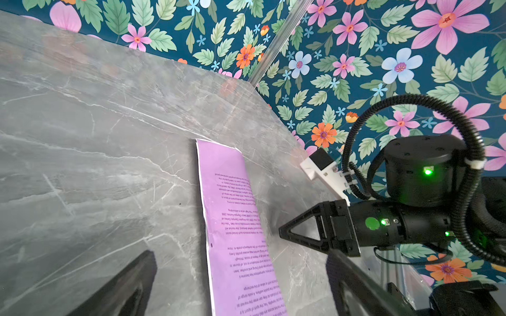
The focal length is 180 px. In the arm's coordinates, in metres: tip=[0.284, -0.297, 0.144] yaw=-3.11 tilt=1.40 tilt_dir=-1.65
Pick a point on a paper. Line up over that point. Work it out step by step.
Paper: pixel (243, 282)
Where the gripper would land: below the image
Gap right in the image ≈ 0.084 m
Gap up in the image ≈ 0.041 m
Image right, in the arm's axes = (cos(yaw), sin(yaw)) = (cos(-3.11), sin(-3.11)) = (-1.000, -0.032)
Image up, in the arm's axes = (-sin(yaw), cos(yaw)) = (0.032, -1.000)
Move = gap right × image right + gap up × image up = 0.084 × (-1.000, -0.032) + 0.041 × (0.032, -1.000) = (-0.083, -0.044) m
Goal = tip + move = (0.284, -0.297) + (-0.083, -0.044) = (0.201, -0.341) m
Length of the move = √((-0.083)² + (-0.044)²) = 0.094 m
Lined up already (within 0.02 m)? 0.094 ≥ 0.02, so no
